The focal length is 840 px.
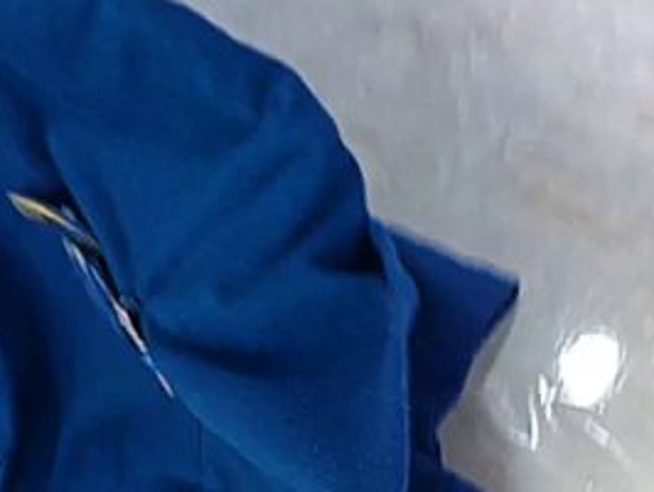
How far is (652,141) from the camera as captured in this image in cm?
31.5

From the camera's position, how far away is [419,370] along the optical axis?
31.3cm

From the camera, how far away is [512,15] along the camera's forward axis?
0.356 m

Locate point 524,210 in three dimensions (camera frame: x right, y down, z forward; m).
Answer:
(0.078, -0.014, 0.326)

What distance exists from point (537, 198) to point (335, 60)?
0.118m

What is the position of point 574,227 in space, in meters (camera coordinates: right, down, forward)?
(0.096, -0.006, 0.316)

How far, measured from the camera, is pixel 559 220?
1.047 feet

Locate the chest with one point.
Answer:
(70,232)

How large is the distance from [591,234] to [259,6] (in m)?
0.203

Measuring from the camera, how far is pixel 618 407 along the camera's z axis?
0.288 meters

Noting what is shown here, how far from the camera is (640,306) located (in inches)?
11.71

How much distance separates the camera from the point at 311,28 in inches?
15.39

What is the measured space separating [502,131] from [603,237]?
0.206ft

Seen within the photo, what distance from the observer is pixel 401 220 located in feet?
1.122

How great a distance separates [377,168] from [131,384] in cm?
14.0
